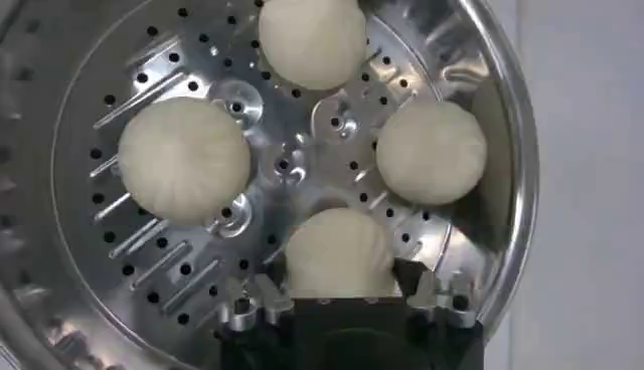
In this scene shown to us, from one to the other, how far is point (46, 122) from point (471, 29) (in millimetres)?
266

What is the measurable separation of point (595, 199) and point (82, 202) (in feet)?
1.61

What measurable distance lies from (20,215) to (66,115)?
6.6cm

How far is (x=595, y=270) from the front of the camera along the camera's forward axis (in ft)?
1.14

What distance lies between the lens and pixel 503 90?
20.5 cm

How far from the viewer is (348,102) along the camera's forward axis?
0.25 meters

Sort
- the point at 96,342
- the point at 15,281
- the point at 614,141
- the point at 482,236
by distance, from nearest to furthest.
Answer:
the point at 15,281, the point at 96,342, the point at 482,236, the point at 614,141

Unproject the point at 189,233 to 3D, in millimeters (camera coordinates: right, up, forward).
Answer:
(-87, -29, 212)

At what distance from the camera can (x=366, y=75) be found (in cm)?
25.5

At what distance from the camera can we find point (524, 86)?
19.9 centimetres

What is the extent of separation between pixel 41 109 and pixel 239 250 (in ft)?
0.47

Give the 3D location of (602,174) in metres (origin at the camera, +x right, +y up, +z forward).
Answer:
(0.324, 0.018, 0.378)

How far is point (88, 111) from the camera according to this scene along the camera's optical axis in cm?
20.5

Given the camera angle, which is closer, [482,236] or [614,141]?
[482,236]

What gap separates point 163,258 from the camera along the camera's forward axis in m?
0.21

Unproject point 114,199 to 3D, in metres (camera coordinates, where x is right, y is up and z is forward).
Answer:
(-0.132, -0.006, 0.203)

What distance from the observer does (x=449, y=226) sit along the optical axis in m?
0.25

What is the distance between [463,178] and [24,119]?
26.1 centimetres

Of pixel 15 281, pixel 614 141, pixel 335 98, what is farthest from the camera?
pixel 614 141

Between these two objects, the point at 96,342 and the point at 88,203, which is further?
the point at 88,203

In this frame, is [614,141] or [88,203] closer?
[88,203]

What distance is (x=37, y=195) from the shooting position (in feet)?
0.61
